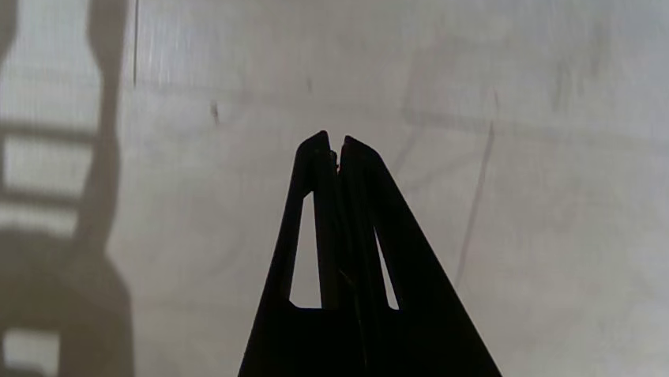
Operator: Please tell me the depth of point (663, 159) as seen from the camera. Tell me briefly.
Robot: 17.1 inches.
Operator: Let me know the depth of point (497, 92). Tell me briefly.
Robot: Maybe 16.1 inches.
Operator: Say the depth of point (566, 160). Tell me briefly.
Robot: 16.9 inches or so.
